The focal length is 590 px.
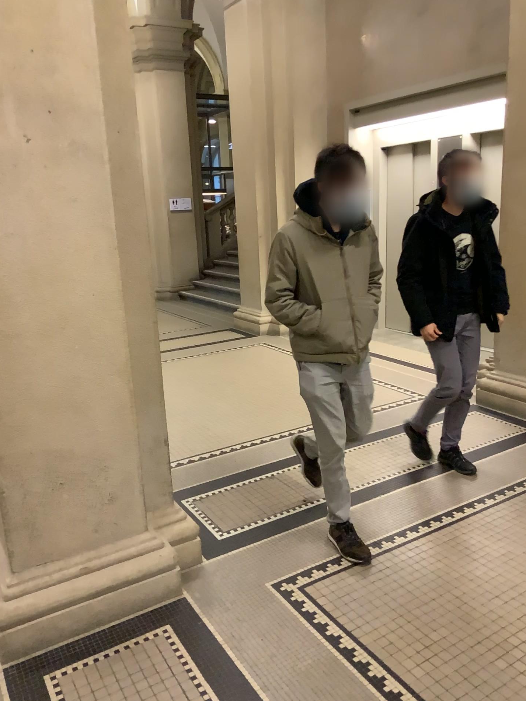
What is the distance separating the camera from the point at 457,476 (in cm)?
344

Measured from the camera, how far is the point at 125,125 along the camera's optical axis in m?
2.19

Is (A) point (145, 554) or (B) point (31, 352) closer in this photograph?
(B) point (31, 352)

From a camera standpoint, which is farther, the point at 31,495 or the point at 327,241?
the point at 327,241

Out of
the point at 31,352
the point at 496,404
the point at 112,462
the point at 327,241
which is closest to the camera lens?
the point at 31,352

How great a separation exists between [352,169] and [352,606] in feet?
5.82

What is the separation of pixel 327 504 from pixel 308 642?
743 millimetres

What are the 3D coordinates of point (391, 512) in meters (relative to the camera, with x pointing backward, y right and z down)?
(-3.06, 0.67, 0.84)

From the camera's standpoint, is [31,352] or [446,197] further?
[446,197]

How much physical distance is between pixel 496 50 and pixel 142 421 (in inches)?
148

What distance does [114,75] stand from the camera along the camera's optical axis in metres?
2.10

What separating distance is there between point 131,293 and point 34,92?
79cm

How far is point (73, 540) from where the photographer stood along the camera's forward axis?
91.9 inches

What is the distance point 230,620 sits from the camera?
232cm

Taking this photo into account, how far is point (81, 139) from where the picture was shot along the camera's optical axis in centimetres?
207

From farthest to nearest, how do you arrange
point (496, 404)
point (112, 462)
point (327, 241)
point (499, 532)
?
point (496, 404) → point (499, 532) → point (327, 241) → point (112, 462)

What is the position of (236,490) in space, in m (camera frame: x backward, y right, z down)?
(-3.41, -0.15, 0.81)

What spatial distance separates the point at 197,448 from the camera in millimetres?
3991

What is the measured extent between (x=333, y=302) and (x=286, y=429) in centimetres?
197

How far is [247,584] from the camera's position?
8.35 ft

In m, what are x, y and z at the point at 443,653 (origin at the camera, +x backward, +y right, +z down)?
(-2.11, 0.65, 1.08)

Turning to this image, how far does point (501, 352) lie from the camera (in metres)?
4.41

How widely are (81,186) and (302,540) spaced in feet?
6.23
